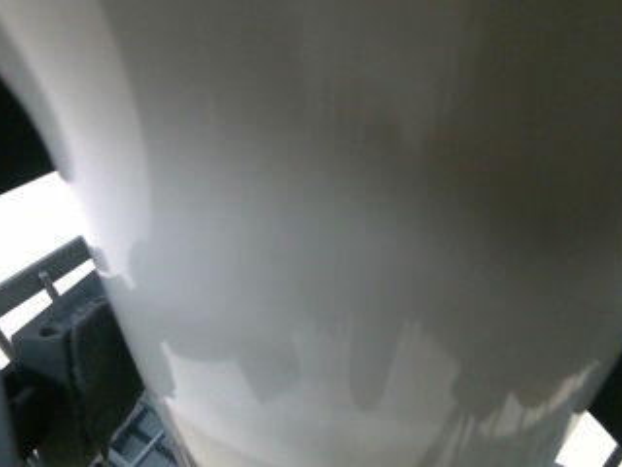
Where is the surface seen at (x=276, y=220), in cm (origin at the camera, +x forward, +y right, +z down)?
(4.6, -0.4, -0.1)

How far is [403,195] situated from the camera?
0.042m

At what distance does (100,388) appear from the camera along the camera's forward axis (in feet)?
0.229

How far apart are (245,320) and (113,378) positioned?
36 mm

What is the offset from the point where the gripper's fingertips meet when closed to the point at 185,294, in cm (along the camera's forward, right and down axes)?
(-5.7, -2.5, 0.2)

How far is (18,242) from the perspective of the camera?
1.130 feet

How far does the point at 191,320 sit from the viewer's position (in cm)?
5.7

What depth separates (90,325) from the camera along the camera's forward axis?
0.067 meters

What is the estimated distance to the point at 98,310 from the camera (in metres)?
0.069

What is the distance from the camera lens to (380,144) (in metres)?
0.040

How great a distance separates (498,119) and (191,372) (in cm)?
5.4

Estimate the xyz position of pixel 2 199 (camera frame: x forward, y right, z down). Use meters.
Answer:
(0.403, -0.297, -0.033)

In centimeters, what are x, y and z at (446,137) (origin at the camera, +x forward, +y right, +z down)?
(3.9, 1.3, -0.9)

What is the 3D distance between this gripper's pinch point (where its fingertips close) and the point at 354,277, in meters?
0.065

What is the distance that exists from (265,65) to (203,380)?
4.7 centimetres

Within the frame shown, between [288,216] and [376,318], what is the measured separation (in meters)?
0.016

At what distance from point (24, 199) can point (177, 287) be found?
17.05 inches

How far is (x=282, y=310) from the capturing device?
2.04 inches

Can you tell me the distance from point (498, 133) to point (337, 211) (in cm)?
1.7

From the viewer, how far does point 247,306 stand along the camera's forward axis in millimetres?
53
